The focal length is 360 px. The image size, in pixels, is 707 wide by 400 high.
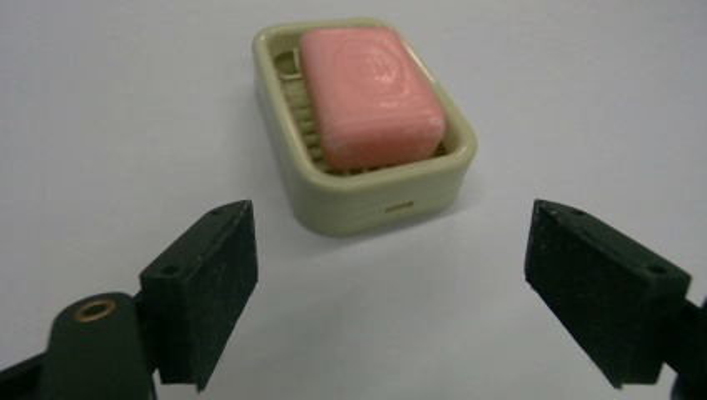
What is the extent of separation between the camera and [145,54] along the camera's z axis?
8.88 inches

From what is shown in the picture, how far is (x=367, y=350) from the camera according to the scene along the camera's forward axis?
0.14m

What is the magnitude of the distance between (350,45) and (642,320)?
0.15 meters

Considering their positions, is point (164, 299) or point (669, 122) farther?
point (669, 122)

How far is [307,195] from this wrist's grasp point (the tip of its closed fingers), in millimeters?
47

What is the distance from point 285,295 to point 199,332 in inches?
3.10

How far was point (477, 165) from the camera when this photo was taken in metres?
0.20

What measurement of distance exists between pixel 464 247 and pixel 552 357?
55 mm

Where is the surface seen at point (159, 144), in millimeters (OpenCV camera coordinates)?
(-98, -28, 184)

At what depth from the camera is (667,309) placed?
6.3 centimetres

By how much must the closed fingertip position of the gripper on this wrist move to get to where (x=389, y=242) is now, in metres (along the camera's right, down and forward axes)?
(0.006, 0.013, 0.051)

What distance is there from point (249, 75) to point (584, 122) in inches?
8.40

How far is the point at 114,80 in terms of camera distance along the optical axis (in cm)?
20.8

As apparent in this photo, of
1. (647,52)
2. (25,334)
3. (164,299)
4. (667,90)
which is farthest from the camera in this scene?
(647,52)

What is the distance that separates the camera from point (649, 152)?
0.22m

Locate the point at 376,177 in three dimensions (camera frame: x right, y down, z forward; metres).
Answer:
(0.010, -0.009, 0.145)

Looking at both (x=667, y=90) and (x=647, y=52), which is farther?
(x=647, y=52)

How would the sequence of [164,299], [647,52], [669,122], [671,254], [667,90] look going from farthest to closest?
[647,52]
[667,90]
[669,122]
[671,254]
[164,299]

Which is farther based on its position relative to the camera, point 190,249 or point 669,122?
point 669,122

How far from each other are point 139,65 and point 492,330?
24.1 cm

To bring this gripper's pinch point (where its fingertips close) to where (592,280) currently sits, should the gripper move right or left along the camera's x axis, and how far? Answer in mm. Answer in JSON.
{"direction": "right", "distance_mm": 40}

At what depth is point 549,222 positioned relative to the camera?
0.288 feet

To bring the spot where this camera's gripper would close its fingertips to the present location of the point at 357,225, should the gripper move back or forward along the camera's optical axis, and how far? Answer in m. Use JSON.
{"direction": "forward", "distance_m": 0.047}

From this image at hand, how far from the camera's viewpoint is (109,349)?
5.3cm

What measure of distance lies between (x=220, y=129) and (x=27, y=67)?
12.4 centimetres

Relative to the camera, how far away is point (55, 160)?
171 mm

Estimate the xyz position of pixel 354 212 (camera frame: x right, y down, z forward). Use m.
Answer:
(0.001, 0.006, 0.153)
